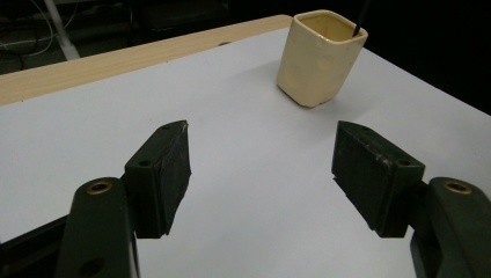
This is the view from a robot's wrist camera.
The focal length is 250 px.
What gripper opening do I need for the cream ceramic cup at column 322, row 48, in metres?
Roughly 0.097 m.

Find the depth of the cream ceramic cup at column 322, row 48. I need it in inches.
Roughly 12.0 in.

